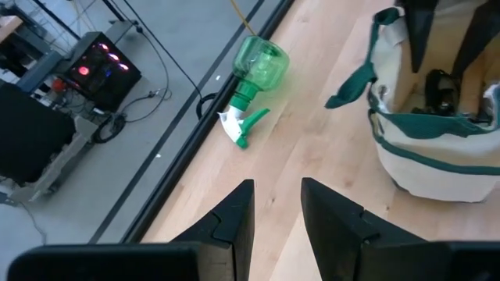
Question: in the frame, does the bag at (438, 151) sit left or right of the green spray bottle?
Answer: right

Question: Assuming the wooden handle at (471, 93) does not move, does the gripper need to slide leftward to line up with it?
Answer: no

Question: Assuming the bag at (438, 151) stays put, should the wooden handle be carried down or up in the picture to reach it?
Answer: down

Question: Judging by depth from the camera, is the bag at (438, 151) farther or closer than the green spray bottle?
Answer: closer

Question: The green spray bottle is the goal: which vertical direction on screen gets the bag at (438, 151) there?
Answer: up

